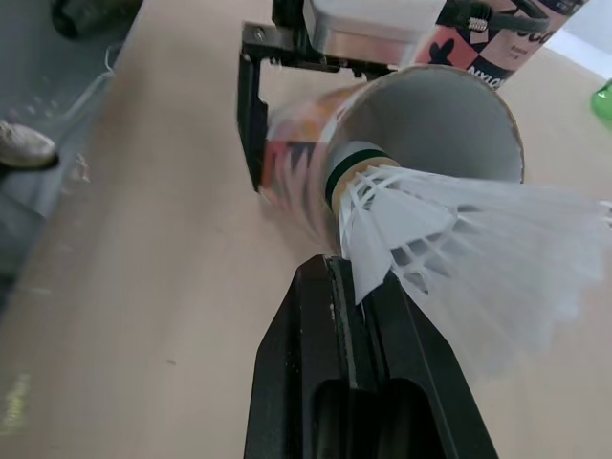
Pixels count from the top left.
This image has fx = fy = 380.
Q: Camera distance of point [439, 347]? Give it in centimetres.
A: The camera is 6.3 cm from point [439, 347].
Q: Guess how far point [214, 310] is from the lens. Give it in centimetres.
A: 18.5 cm or so.
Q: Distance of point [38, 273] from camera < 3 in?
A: No
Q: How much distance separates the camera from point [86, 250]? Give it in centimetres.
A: Its depth is about 17.6 cm.
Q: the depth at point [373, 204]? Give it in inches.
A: Estimated at 4.1 in.
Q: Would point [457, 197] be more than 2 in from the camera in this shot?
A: Yes
